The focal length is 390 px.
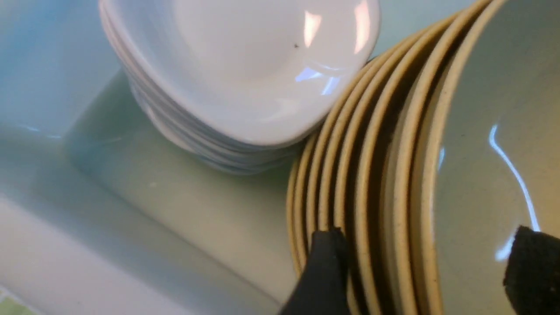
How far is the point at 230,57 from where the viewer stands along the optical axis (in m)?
0.20

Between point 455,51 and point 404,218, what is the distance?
6.1 centimetres

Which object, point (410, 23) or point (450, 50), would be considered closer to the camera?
point (450, 50)

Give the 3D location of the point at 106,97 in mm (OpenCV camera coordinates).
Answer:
(-122, -45, 275)

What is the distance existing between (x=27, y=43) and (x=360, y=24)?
22.4 centimetres

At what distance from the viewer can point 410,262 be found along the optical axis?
0.390ft

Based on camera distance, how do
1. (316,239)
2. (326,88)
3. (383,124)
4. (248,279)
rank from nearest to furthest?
(316,239) < (383,124) < (326,88) < (248,279)

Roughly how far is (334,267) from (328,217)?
56 mm

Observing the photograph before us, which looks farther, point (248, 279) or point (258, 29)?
point (248, 279)

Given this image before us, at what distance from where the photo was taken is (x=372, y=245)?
13.1 cm

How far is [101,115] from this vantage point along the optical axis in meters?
0.27

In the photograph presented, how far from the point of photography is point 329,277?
0.301 feet

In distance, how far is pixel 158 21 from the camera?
0.18 metres

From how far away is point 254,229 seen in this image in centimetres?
29.4

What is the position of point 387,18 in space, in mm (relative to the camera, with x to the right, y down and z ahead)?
(94, -128, 353)

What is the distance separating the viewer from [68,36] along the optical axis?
0.28 m

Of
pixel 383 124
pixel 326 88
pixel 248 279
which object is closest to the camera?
pixel 383 124

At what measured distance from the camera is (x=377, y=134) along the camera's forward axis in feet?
0.47

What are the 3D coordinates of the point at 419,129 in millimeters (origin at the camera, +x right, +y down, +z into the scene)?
(44, -11, 127)

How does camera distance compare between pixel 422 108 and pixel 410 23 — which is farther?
pixel 410 23

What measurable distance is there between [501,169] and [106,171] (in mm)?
247

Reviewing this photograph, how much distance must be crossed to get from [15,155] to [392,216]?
0.788 ft

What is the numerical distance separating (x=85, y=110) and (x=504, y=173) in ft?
0.88
